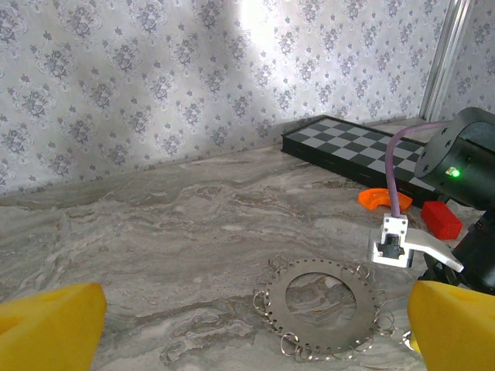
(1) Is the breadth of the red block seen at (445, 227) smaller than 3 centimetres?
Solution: no
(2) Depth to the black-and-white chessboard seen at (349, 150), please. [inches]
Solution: 24.9 inches
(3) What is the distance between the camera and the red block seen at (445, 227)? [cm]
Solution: 45.0 centimetres
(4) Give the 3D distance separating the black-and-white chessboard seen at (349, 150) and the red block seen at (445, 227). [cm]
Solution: 24.4 centimetres
